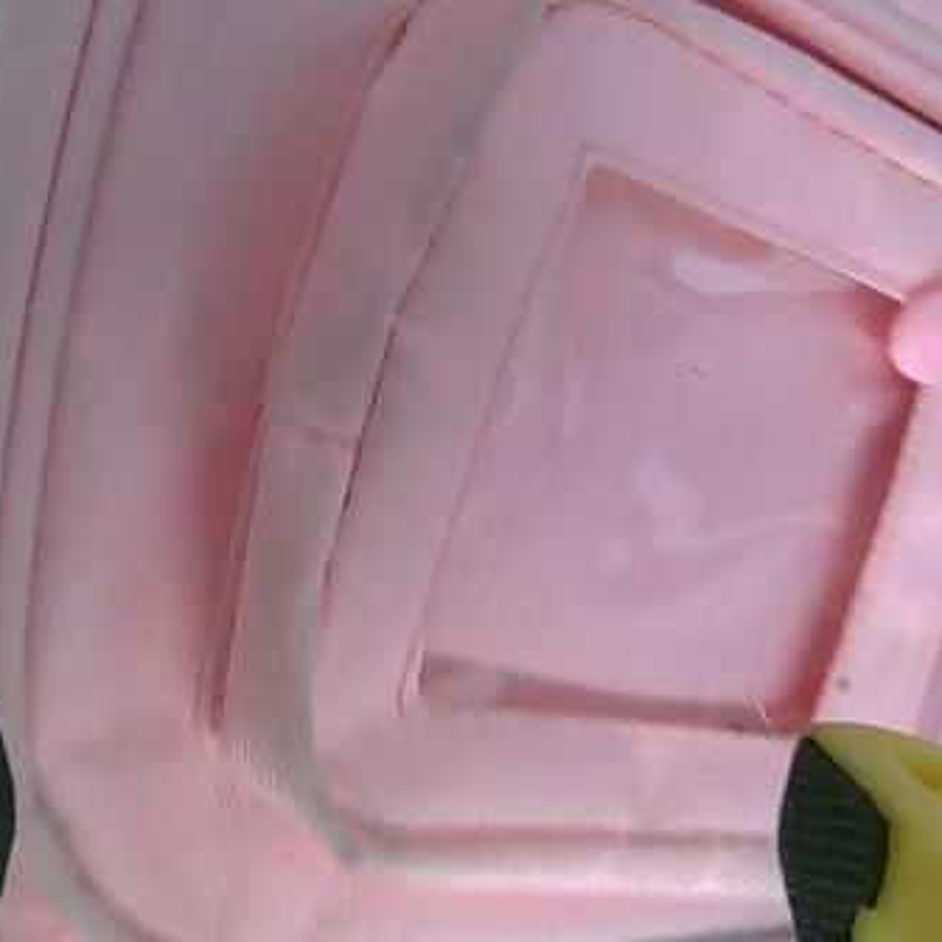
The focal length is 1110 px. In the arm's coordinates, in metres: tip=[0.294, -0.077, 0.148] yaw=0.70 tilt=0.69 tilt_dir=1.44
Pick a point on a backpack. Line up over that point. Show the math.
Backpack: pixel (604, 273)
Spot straight below the gripper: (205, 651)
Error right in the picture ≈ 0.052 m
Error up in the picture ≈ 0.046 m
Picture right, in the arm's axes = (cos(yaw), sin(yaw)) = (cos(0.70), sin(0.70)) = (0.765, 0.644)
Picture up, in the arm's axes = (-sin(yaw), cos(yaw)) = (-0.644, 0.765)
Move = error right × picture right + error up × picture up = 0.052 × (0.765, 0.644) + 0.046 × (-0.644, 0.765) = (0.010, 0.069) m
Target = tip + move = (0.294, -0.077) + (0.010, 0.069) = (0.304, -0.008) m
Length of the move = √(0.010² + 0.069²) = 0.070 m
Already lined up (within 0.02 m)? 0.070 ≥ 0.02, so no
